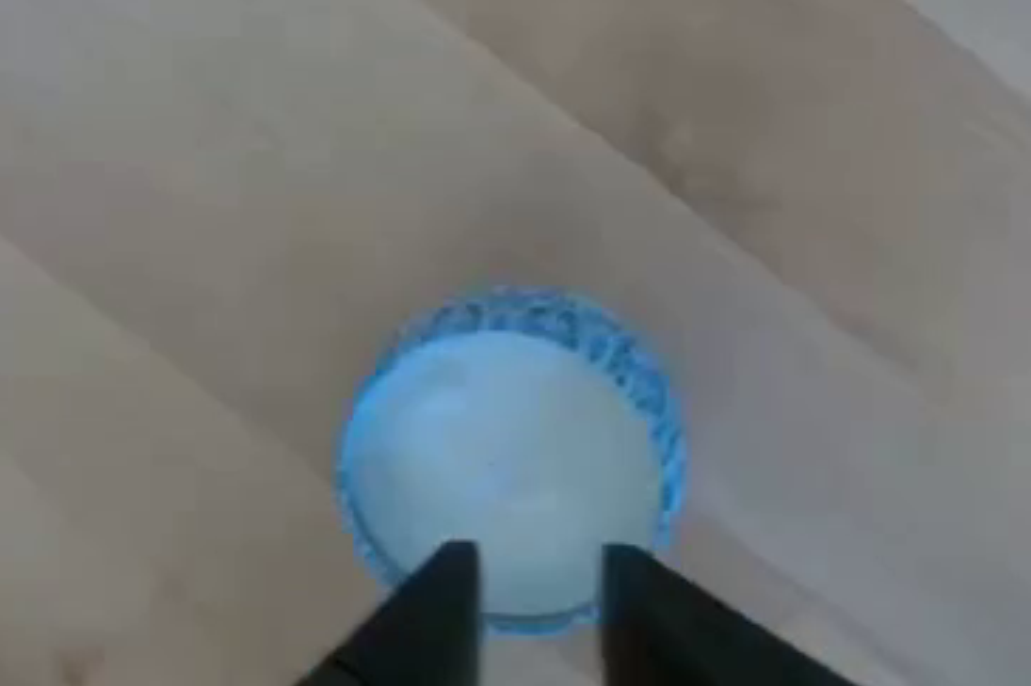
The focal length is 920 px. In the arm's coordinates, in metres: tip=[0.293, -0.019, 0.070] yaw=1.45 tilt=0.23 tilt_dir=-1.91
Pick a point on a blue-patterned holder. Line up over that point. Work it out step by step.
Blue-patterned holder: at (543, 314)
Where the gripper would land: (592, 444)
Gap right in the image ~ -0.010 m
Gap up in the image ~ 0.022 m
Image right, in the arm's axes = (cos(yaw), sin(yaw)) = (cos(1.45), sin(1.45)) = (0.121, 0.993)
Image up, in the arm's axes = (-sin(yaw), cos(yaw)) = (-0.993, 0.121)
Move = gap right * image right + gap up * image up = -0.010 * (0.121, 0.993) + 0.022 * (-0.993, 0.121) = (-0.023, -0.007) m
Goal = tip + move = (0.293, -0.019) + (-0.023, -0.007) = (0.270, -0.026) m
Length of the move = sqrt((-0.023)**2 + (-0.007)**2) = 0.024 m
Lined up to begin with (within 0.02 m)? 0.024 >= 0.02, so no
